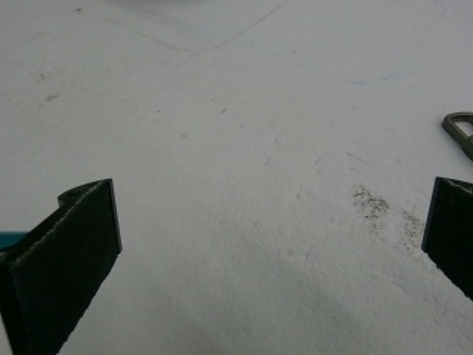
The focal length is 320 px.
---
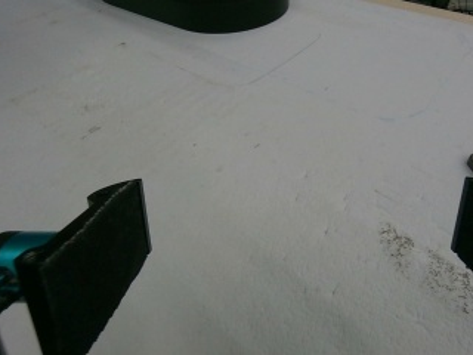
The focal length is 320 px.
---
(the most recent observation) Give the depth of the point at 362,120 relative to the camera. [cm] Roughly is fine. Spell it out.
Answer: twenty-three centimetres
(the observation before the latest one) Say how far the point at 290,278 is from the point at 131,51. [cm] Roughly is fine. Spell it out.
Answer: twenty-three centimetres
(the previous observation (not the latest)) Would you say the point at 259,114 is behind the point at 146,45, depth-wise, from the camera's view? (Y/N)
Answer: N
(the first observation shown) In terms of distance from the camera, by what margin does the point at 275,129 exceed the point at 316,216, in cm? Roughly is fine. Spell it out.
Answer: four centimetres
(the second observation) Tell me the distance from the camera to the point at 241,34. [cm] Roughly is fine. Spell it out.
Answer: thirty-four centimetres
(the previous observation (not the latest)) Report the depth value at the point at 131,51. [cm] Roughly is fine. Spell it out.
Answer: twenty-seven centimetres
